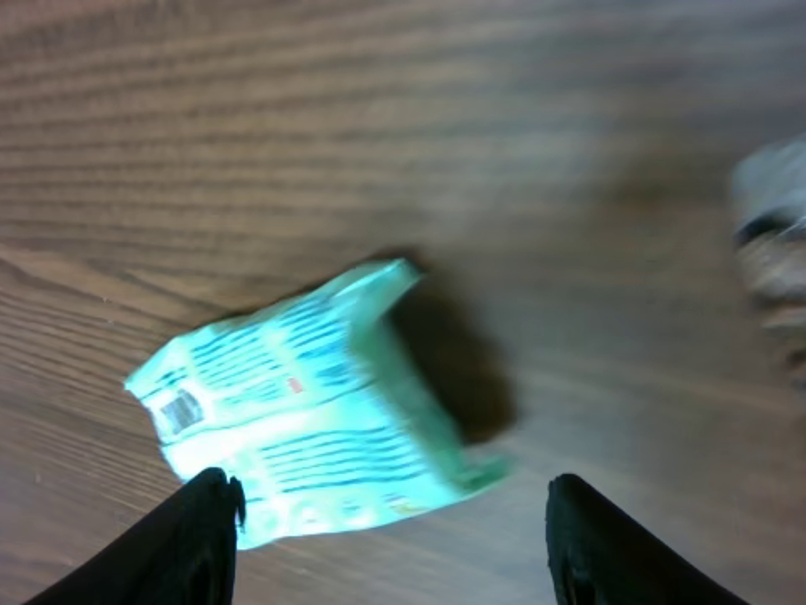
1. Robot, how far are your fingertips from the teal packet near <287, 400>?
Around 70 mm
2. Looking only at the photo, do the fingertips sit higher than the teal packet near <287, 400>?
No
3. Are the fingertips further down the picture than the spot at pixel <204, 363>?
Yes
